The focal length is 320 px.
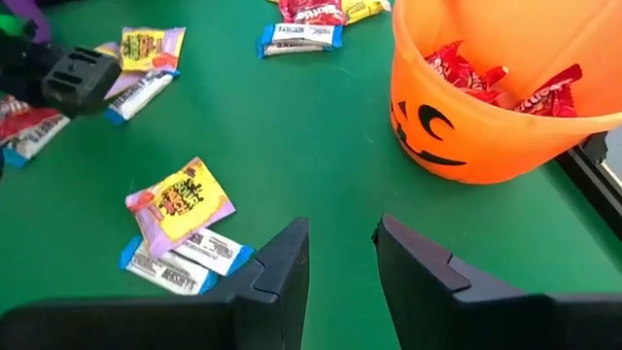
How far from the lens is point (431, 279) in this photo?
0.064 m

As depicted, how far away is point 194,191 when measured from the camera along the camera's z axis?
30.8cm

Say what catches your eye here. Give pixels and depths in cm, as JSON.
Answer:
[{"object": "white-blue bar", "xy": [186, 261], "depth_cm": 27.7}, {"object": "yellow packet", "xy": [179, 202], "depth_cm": 30.1}]

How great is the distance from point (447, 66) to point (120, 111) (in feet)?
1.146

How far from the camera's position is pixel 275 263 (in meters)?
0.068

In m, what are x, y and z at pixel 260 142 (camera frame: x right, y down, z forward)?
(-0.059, -0.035, 0.335)

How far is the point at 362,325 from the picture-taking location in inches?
10.12

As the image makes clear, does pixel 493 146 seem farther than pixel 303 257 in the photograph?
Yes

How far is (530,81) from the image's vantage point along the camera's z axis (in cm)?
31.3

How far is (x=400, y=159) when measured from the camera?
0.321 m

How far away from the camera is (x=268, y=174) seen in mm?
319

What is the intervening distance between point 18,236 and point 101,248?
86 millimetres

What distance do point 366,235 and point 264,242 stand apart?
0.094 metres

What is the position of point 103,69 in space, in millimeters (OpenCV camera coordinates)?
(-174, -86, 254)

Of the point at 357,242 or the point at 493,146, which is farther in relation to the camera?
the point at 357,242

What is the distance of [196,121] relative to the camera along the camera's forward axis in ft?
1.147

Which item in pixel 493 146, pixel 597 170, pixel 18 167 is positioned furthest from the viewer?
pixel 18 167

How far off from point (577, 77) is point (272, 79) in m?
0.292
